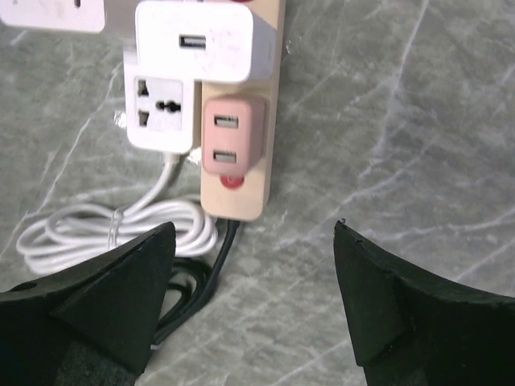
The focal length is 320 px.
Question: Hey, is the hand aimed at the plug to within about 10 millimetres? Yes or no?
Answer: no

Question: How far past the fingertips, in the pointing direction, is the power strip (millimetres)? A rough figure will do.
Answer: ~55 millimetres

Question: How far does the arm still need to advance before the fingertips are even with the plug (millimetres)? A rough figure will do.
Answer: ~42 millimetres

